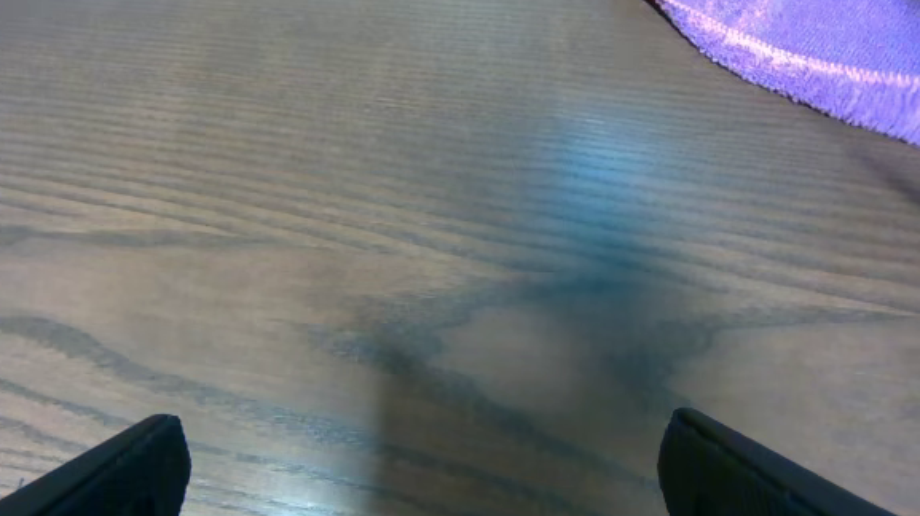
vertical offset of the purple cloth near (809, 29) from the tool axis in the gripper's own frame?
Moving 0.061 m up aligns it.
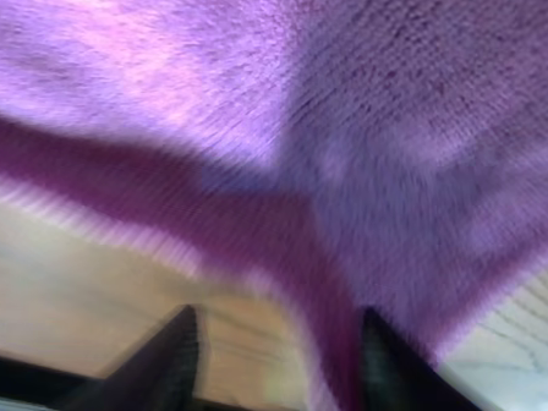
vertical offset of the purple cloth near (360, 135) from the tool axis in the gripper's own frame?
Moving 0.045 m up aligns it.
